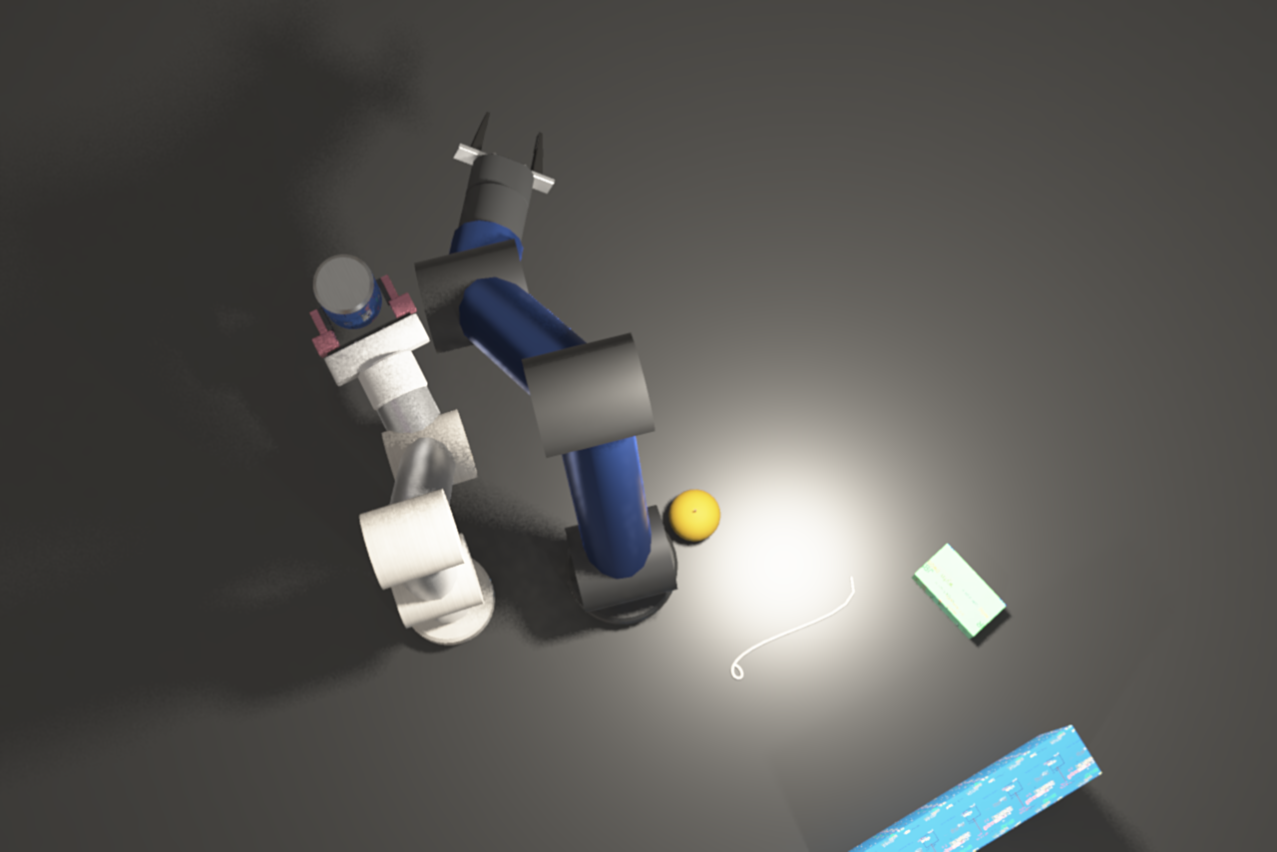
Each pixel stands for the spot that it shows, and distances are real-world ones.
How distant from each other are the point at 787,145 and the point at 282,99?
0.612 metres

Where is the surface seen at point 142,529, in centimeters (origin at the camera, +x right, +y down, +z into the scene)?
(-57.7, 12.0, 252.6)

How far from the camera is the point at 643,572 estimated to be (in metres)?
2.379

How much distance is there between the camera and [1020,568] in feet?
8.242

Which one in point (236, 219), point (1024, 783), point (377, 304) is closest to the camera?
point (1024, 783)

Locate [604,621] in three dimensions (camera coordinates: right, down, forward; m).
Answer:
(-0.040, 0.224, 2.495)

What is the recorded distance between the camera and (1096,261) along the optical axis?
8.473 ft

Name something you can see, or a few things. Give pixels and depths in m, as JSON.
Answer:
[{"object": "can", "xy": [347, 291], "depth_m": 2.361}]

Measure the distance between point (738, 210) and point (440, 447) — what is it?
19.66 inches

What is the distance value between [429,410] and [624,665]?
1.232 ft

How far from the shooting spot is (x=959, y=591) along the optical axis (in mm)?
2471

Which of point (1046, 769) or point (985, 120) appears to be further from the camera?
point (985, 120)

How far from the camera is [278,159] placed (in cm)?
261.3

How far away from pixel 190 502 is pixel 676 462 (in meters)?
0.569

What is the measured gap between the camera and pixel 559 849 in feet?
8.048

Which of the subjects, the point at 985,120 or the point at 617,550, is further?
the point at 985,120

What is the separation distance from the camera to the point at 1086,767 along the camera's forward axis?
7.469ft

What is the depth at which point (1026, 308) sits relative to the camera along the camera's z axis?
2.572 meters
